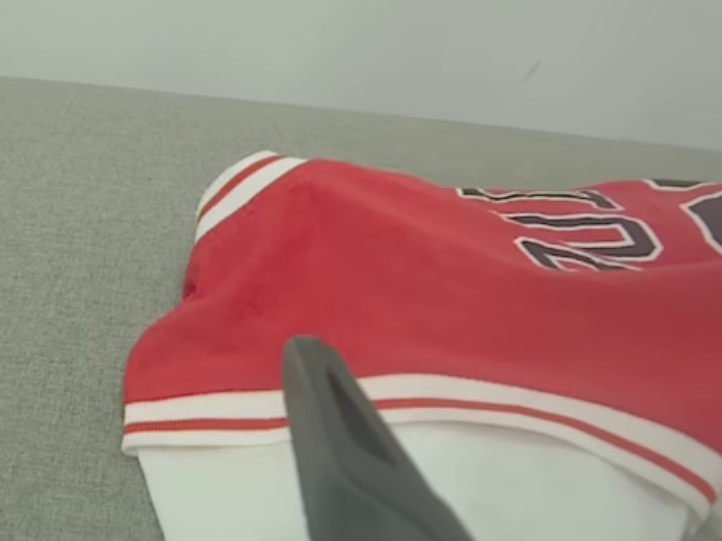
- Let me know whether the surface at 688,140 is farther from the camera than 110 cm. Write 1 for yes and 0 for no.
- 0
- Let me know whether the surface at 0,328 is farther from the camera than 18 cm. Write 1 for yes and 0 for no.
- 1
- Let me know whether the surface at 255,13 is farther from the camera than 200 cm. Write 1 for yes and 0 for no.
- 0
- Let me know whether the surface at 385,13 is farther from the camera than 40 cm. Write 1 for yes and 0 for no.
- 1
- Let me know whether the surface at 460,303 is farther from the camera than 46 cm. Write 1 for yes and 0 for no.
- 0
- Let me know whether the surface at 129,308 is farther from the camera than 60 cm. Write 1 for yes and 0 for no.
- 0
